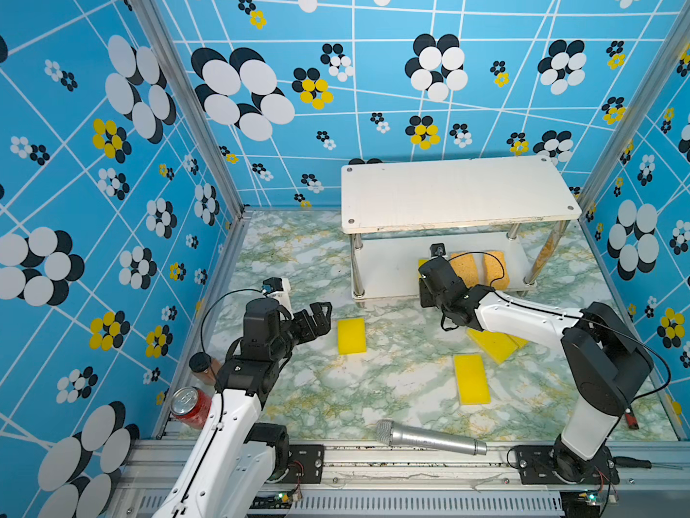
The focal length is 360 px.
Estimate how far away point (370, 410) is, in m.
0.825
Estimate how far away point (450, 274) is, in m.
0.721
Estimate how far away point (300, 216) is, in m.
1.216
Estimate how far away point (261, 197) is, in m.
1.239
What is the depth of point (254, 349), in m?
0.606
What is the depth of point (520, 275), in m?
0.994
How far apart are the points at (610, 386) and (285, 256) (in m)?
0.899
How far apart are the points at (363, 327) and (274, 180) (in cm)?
58.5
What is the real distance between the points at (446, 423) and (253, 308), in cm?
50.6
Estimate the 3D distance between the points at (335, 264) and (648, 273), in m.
0.862
